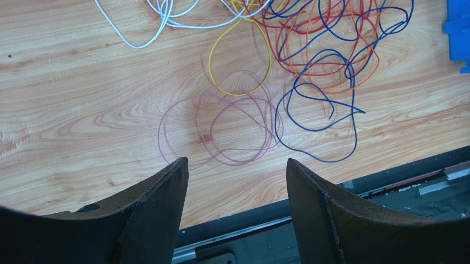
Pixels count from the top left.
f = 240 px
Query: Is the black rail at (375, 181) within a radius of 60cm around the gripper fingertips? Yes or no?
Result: Yes
